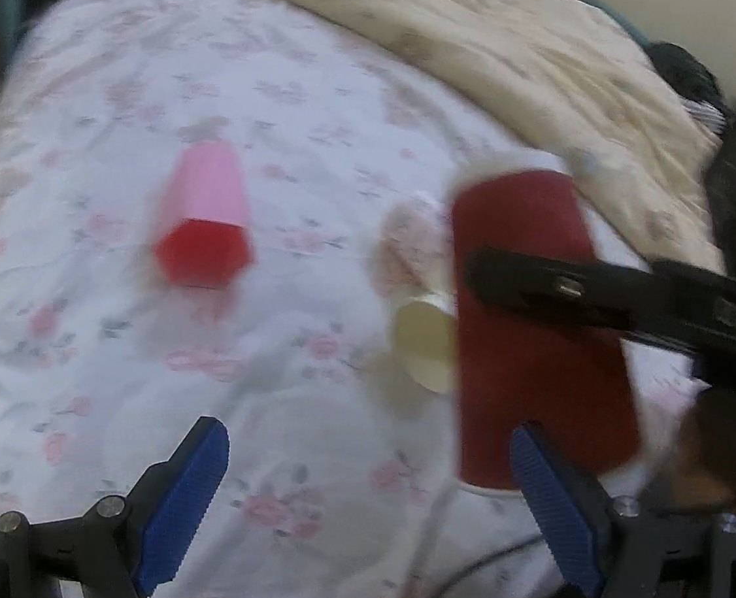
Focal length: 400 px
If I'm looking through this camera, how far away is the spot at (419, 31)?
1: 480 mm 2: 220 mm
1: 480 mm
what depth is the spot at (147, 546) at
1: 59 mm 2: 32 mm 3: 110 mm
1: 59 mm
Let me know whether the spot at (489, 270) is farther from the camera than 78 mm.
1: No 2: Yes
2: Yes
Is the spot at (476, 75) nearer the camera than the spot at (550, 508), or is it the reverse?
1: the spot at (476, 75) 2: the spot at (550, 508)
2: the spot at (550, 508)
